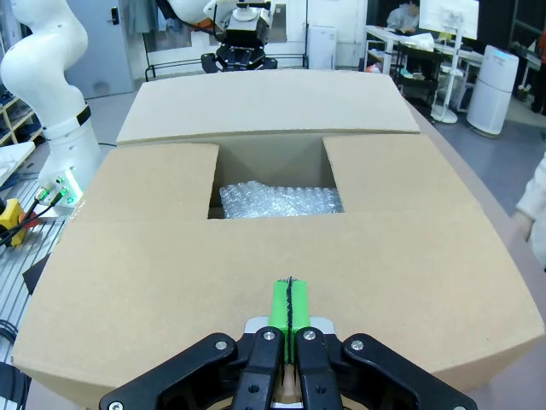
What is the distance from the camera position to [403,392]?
0.248 feet

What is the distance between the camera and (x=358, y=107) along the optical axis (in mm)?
329

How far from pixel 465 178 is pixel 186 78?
44.4 cm

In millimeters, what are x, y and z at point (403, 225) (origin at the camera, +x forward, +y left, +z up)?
(206, -91, -8)

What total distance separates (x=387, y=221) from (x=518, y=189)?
2.447 m

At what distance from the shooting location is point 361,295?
165mm

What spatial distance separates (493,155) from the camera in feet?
7.223

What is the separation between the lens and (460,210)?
8.50 inches

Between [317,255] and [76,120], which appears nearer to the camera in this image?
[317,255]

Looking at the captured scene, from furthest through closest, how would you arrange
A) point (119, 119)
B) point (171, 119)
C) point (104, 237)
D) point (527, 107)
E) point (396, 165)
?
point (527, 107), point (119, 119), point (171, 119), point (396, 165), point (104, 237)

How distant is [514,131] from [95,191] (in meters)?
3.797

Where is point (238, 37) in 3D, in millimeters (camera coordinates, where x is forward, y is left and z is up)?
(442, 57, 284)

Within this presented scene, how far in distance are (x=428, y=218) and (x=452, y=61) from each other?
9.878 ft

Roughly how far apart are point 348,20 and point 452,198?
403.2cm

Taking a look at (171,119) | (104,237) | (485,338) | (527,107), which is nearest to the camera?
(485,338)

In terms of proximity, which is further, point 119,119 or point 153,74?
point 153,74

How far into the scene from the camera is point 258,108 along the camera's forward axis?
32.2 cm

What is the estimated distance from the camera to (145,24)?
3.014m

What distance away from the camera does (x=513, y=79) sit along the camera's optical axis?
6.760ft

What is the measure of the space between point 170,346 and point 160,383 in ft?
0.228

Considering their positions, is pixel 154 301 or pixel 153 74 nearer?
pixel 154 301

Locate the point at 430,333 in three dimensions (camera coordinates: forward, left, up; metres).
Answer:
(0.143, -0.084, -0.065)

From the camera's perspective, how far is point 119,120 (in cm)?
268.3
